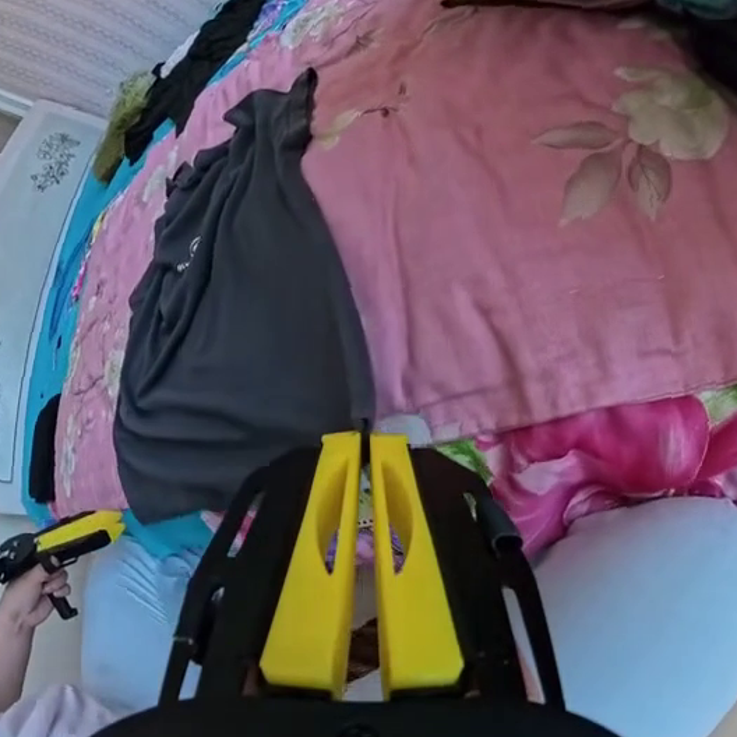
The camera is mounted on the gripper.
How far apart, point to point, are the point at (490, 249) and the point at (177, 119)? Give it in millimetres.
Answer:
870 mm
What's the camera's distance to the point at (438, 436)? Give it in millimetres.
Answer:
235 mm
Which one is deeper in the image, the point at (177, 119) or the point at (531, 279)?
Answer:
the point at (177, 119)
For this photo, is the point at (490, 249) or the point at (487, 91) closer to the camera?
Answer:
the point at (490, 249)
Work out how far the point at (434, 408) is from the camera's viewpoint. Give it in millimetres.
Answer:
234 mm
